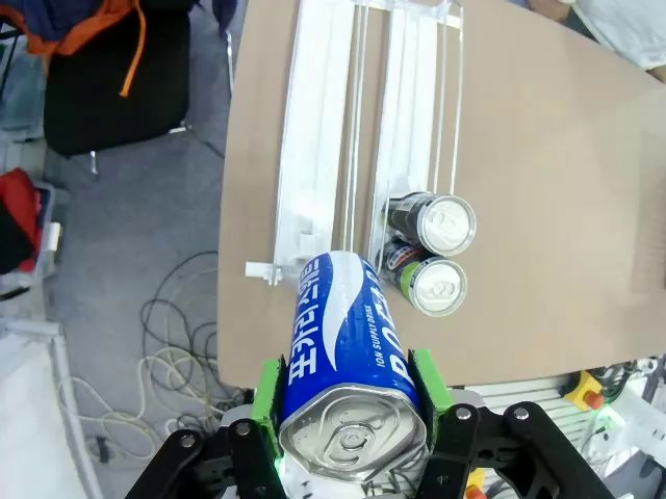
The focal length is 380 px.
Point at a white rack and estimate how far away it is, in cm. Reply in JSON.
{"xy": [312, 125], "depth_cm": 42.8}
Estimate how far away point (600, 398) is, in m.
0.667
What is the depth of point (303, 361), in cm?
12.9
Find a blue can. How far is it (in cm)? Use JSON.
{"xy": [349, 334], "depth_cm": 13.4}
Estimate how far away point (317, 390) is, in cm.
11.2
